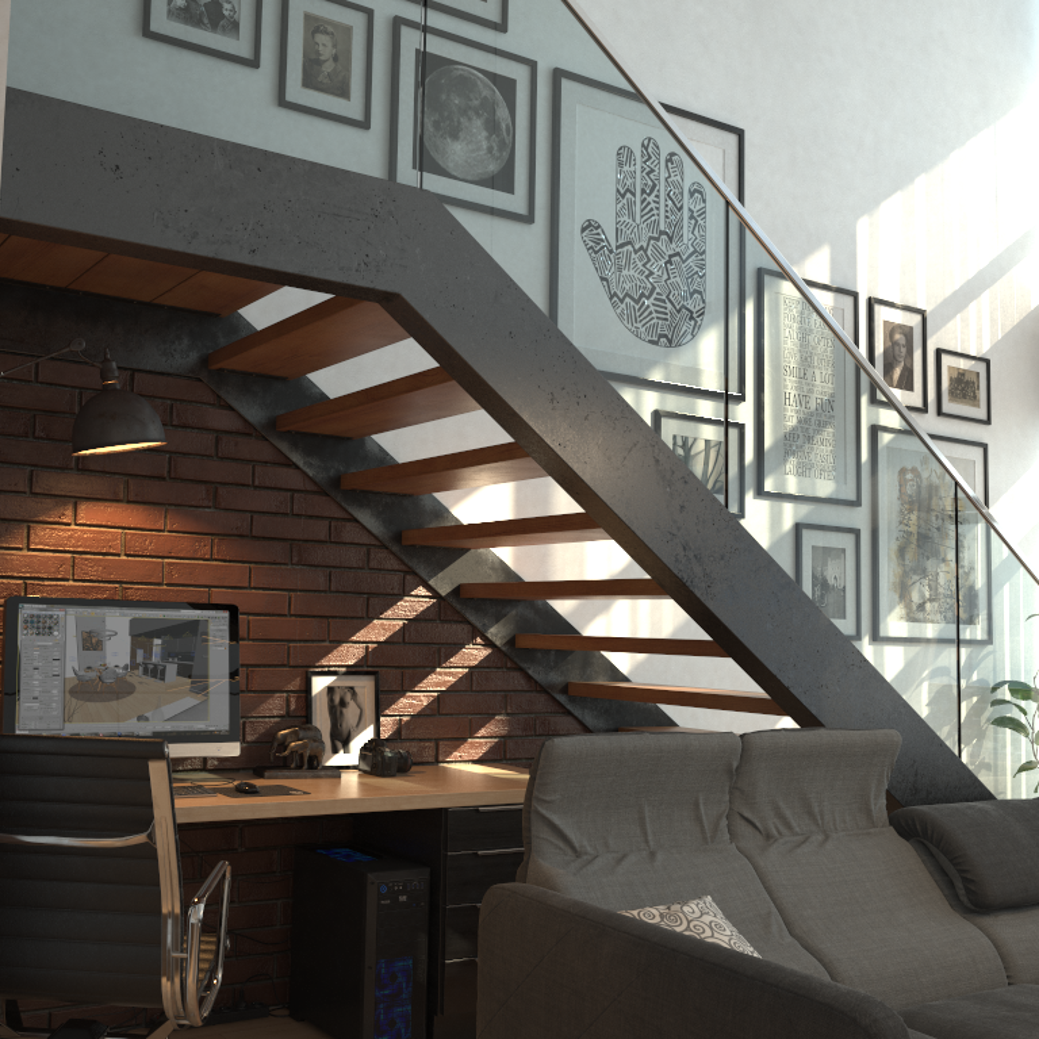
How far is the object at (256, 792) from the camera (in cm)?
342.4
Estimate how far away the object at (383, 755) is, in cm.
392.1
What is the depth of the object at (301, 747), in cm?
379.9
